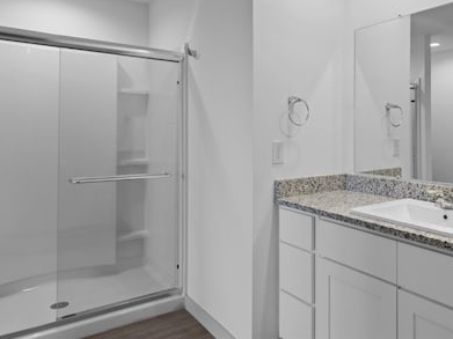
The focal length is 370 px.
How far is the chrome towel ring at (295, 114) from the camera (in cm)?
225.4
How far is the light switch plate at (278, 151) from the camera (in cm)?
215.8
